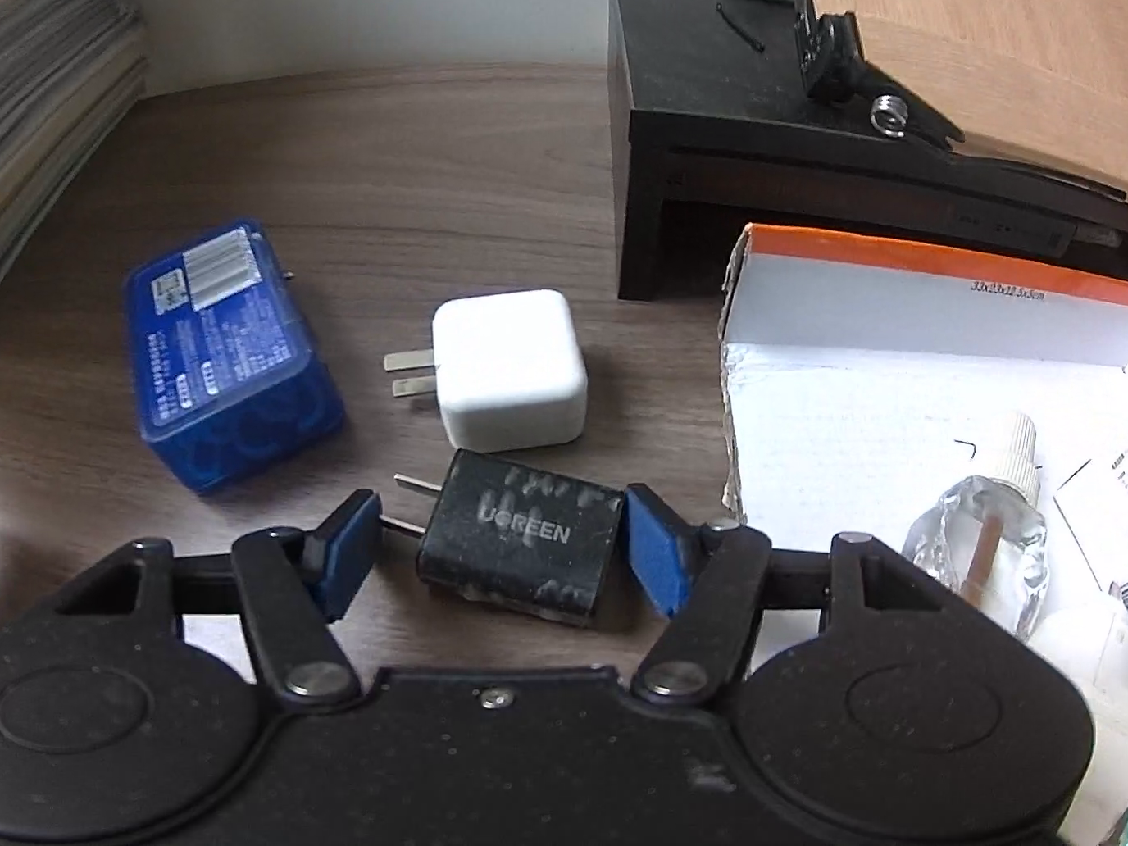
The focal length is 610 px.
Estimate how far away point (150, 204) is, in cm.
28.2
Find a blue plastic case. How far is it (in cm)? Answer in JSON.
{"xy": [230, 381], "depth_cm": 16.0}
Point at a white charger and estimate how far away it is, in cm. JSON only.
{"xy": [508, 377], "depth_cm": 16.2}
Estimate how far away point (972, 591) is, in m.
0.11
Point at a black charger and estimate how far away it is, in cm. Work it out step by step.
Position in the image: (517, 537)
Endpoints: (480, 600), (517, 463)
Size in pixels = sqrt((517 - 480)^2 + (600 - 463)^2) = 142 px
Physical size ≈ 3.5 cm
Depth = focal length * physical size / size in pixels = 610 * 3.5 / 142 = 15.0 cm
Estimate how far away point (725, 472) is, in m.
0.17
